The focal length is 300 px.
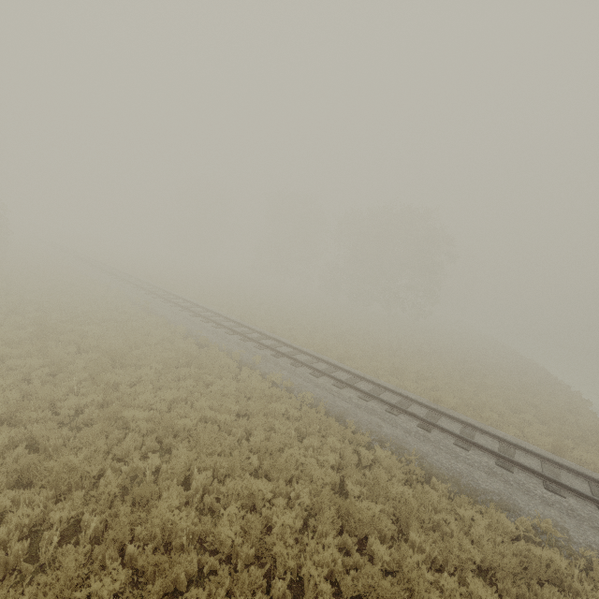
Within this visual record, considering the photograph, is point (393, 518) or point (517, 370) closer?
point (393, 518)

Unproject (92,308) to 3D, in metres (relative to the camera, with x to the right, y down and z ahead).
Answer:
(-11.80, 0.51, 17.05)

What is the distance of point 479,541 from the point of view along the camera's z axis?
6.72 metres

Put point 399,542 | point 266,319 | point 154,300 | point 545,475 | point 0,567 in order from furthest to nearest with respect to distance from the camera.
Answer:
point 266,319 → point 154,300 → point 545,475 → point 399,542 → point 0,567

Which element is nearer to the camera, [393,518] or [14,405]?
[393,518]

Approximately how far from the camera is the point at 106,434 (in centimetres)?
773

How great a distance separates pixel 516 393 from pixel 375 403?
503 inches

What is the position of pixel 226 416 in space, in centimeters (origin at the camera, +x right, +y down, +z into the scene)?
(-220, 356, 909)

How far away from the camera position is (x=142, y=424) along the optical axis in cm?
780

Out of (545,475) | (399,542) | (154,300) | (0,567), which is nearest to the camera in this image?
(0,567)

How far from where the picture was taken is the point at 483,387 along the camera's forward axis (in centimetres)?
1886

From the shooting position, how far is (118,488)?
18.7 ft

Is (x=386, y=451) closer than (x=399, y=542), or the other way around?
(x=399, y=542)

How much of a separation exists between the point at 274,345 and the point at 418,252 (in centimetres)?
2814

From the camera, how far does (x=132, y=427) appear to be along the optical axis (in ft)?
27.3

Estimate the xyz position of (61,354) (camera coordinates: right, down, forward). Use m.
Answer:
(-8.75, 2.01, 11.00)

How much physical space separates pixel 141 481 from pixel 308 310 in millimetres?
28829

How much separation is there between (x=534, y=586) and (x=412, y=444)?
4.15 meters

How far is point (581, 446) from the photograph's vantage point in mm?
12516

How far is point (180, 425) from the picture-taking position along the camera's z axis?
8.24 m

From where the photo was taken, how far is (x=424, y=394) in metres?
15.2
